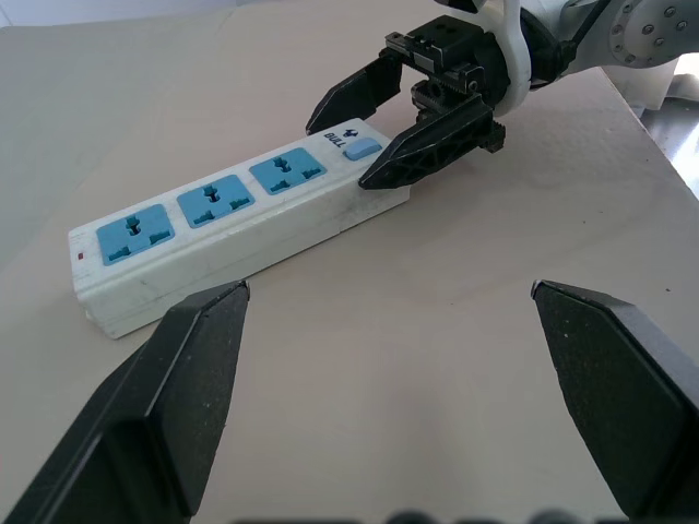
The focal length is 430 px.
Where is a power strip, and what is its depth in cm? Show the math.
Position in the image: (229, 224)
Opposite edges: (75, 292), (365, 170)
Size in pixels = sqrt((365 - 75)^2 + (292 - 170)^2) = 315 px
Real size: about 14.9 cm
Distance = focal length * real size / size in pixels = 430 * 14.9 / 315 = 20.3 cm
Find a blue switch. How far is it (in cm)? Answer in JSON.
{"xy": [363, 147], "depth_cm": 23.5}
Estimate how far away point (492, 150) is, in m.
0.244
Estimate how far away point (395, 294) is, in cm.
21.6
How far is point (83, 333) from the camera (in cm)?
21.9
